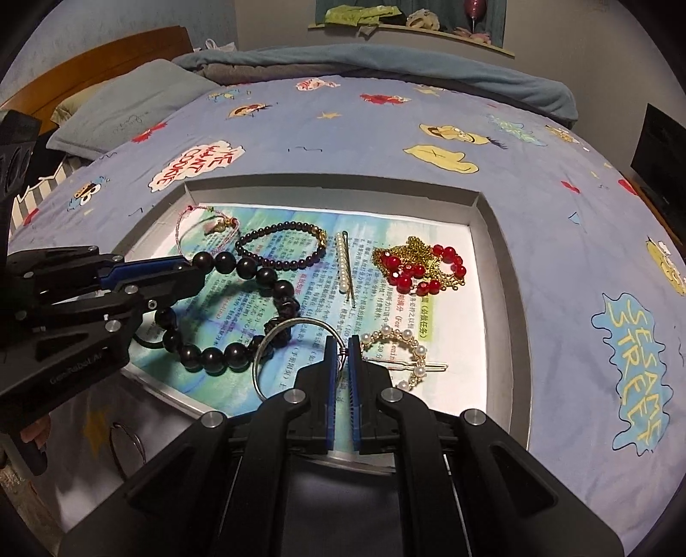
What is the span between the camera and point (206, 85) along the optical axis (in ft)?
2.619

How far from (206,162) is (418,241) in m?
0.336

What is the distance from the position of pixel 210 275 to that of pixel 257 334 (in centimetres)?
7.2

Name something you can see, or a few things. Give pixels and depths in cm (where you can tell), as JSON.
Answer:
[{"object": "thin silver bangle", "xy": [257, 368]}, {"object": "bracelet", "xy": [282, 291]}, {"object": "pearl hair clip", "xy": [403, 347], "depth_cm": 14.1}]

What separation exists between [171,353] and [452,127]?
21.20 inches

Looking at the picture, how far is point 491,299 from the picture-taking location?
144 mm

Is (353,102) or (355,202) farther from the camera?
(353,102)

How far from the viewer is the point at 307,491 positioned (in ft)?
0.303

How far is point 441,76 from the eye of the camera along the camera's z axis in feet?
2.347

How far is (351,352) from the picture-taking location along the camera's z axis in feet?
0.356

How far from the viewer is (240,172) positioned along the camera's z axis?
0.301 meters

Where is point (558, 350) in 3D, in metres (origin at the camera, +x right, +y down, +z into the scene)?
(0.145, 0.046, 0.126)

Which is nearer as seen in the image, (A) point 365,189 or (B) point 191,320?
(B) point 191,320

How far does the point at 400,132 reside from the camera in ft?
1.211

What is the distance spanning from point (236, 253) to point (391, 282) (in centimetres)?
12.3

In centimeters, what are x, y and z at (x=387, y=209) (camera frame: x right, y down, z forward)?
(4.0, -6.0, 21.3)

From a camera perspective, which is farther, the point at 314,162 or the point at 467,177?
the point at 314,162

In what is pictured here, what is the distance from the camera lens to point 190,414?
8.8 cm
